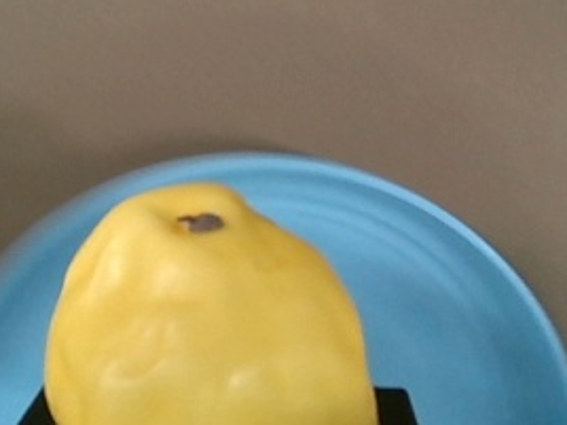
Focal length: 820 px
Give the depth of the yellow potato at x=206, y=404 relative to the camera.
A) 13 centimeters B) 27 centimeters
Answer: A
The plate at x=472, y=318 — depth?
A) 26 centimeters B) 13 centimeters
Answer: A
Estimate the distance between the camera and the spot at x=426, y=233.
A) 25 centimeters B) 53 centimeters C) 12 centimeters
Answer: A
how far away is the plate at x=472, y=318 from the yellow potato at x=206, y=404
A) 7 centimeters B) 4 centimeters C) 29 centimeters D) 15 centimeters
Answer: D
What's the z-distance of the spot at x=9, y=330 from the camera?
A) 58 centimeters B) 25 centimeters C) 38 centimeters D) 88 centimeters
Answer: B
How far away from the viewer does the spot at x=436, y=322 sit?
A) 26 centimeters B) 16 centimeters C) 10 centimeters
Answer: A
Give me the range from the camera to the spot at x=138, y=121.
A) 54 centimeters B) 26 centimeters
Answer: B
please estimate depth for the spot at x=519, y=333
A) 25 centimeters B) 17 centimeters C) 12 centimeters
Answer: A
